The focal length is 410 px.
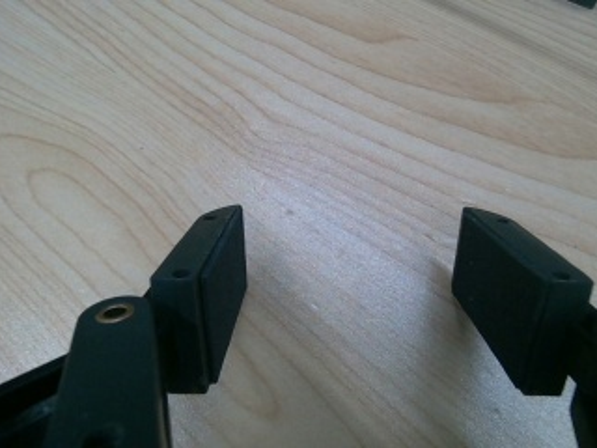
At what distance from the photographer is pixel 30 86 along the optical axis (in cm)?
14.8

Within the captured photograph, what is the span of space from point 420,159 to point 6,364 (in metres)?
0.124

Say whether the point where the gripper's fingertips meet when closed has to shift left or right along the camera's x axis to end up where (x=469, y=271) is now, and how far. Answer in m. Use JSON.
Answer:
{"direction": "right", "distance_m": 0.023}

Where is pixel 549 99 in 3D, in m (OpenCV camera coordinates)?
(0.088, -0.044, 0.137)

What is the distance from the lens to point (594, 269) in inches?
4.18

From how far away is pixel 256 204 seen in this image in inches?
4.72

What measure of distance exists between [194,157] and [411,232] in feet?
0.230

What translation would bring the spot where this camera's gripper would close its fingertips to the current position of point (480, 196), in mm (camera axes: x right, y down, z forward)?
(40, -15, 7)

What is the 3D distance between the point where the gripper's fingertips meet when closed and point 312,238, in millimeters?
11

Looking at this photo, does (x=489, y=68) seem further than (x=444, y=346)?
Yes

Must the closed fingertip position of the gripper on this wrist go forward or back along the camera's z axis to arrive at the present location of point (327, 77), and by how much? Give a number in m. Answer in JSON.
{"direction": "forward", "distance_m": 0.034}

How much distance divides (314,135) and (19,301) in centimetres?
9.5

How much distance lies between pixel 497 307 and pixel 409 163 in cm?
6.1

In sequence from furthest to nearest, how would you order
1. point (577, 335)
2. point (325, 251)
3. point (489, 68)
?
point (489, 68)
point (325, 251)
point (577, 335)

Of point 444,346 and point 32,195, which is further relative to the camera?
point 32,195

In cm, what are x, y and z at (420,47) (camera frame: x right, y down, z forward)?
(4.7, -6.7, 15.2)

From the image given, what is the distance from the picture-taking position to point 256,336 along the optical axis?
3.98 inches

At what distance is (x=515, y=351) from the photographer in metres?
0.071

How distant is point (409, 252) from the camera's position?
111 mm

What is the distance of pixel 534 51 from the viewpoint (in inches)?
5.91

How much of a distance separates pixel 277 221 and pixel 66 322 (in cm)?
6.0

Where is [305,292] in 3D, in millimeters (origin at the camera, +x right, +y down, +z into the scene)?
(2, 18, 106)

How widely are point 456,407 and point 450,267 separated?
0.115 feet

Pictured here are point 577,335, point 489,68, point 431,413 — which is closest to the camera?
point 577,335

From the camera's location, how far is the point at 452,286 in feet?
0.345

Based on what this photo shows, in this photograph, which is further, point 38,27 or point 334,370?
point 38,27

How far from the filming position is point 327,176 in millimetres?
124
